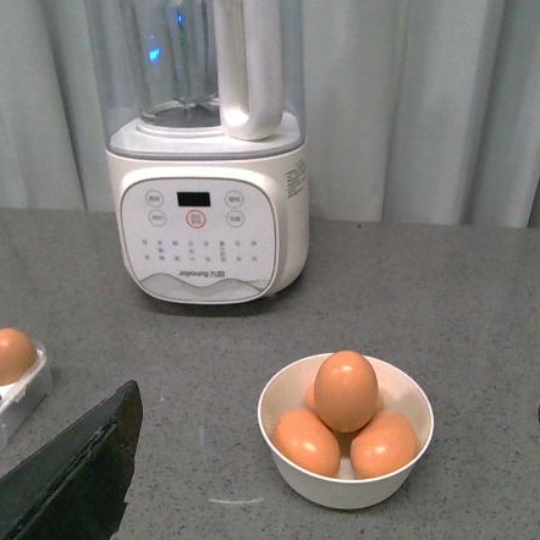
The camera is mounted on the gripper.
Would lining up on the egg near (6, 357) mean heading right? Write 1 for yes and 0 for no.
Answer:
0
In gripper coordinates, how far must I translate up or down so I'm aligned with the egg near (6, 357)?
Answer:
167 millimeters down
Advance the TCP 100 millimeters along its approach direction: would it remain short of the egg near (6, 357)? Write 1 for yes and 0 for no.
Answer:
1
